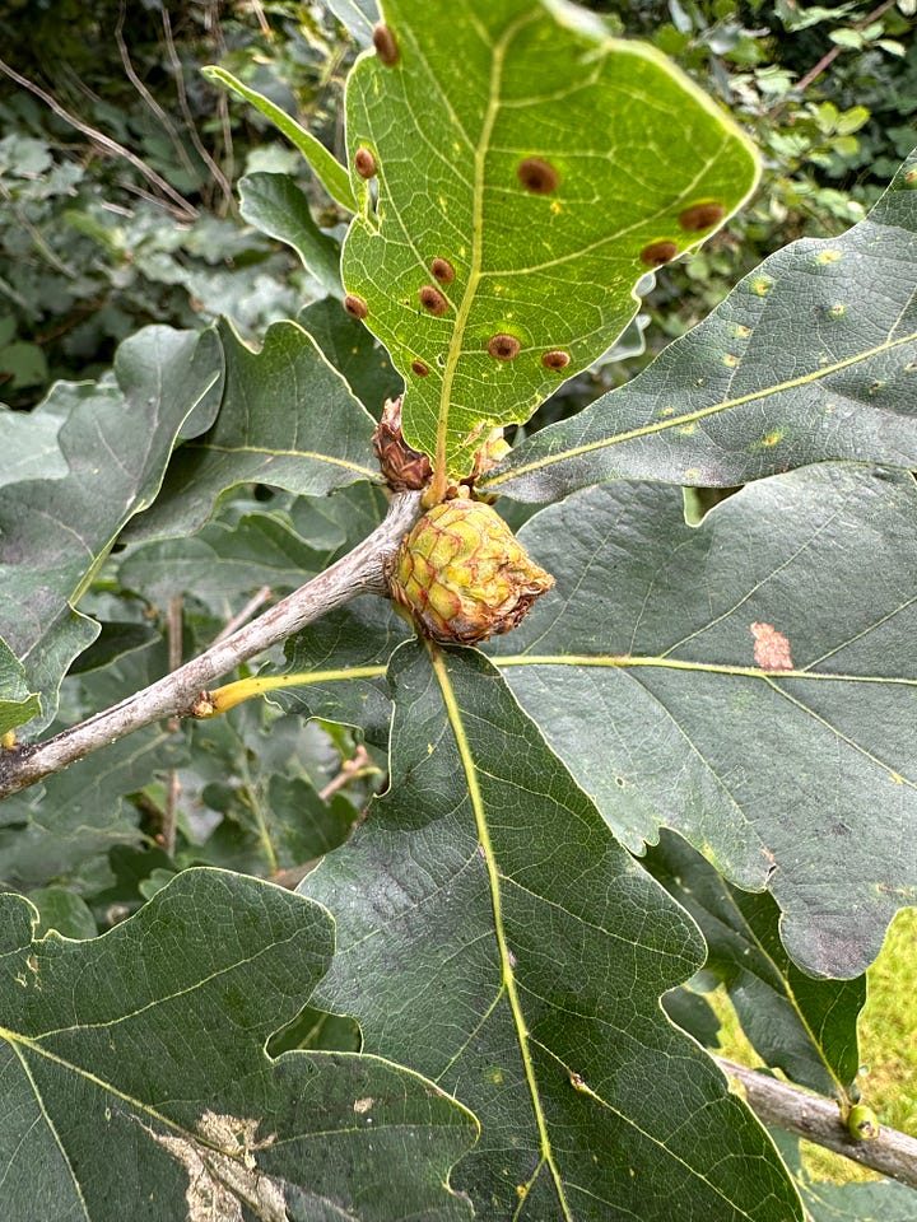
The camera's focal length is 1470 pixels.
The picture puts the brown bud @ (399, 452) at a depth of 190 millimetres.
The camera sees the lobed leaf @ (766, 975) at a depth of 237 millimetres.
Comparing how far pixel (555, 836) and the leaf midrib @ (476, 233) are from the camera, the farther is pixel (555, 836).
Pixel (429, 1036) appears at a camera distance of 173 millimetres.
